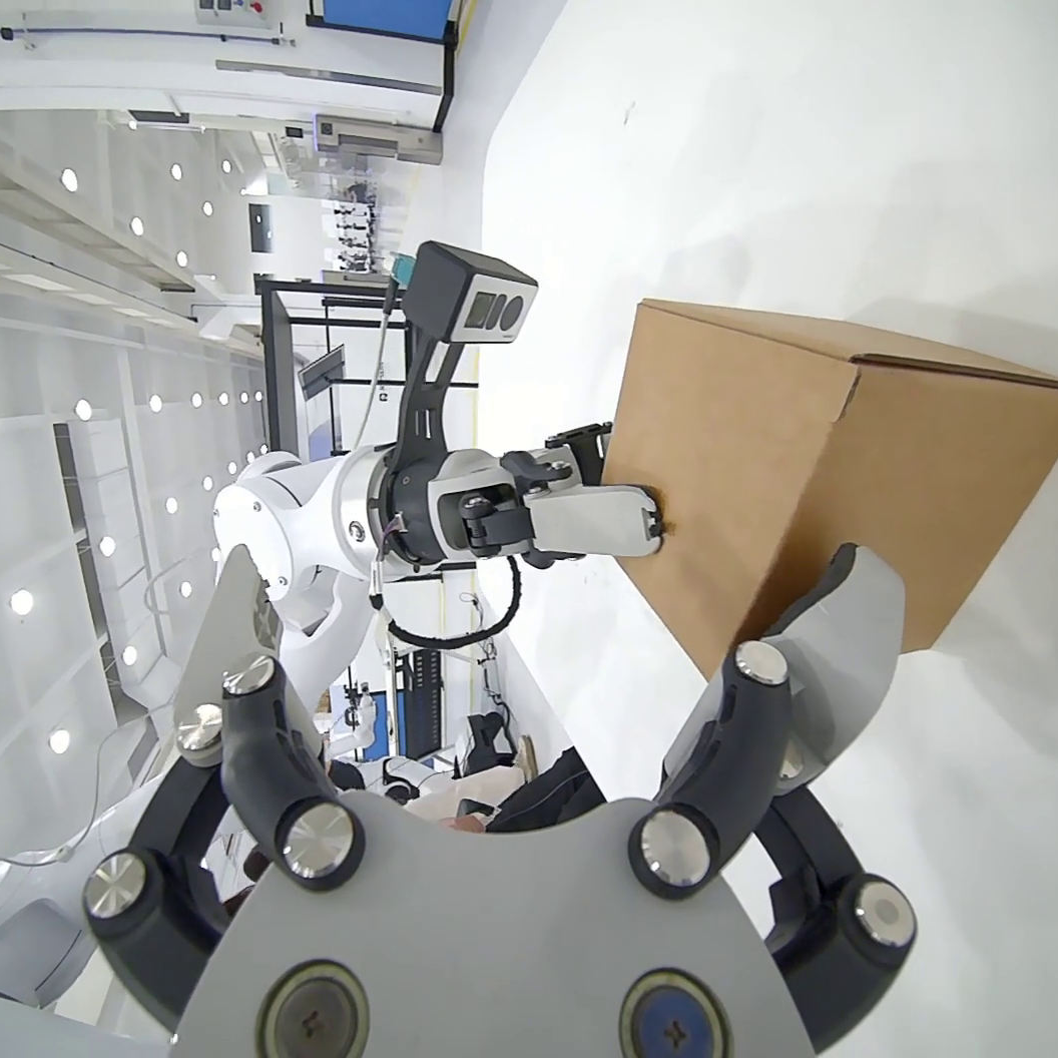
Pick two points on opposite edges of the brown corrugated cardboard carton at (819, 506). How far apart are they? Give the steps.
Actual size ≈ 11.2 cm
Edge pixels: (607, 461), (1000, 545)
Size in pixels = sqrt((1000 - 607)^2 + (545 - 461)^2) = 402 px
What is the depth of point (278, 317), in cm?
113.0
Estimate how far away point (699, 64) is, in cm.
21.9
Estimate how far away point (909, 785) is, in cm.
14.0
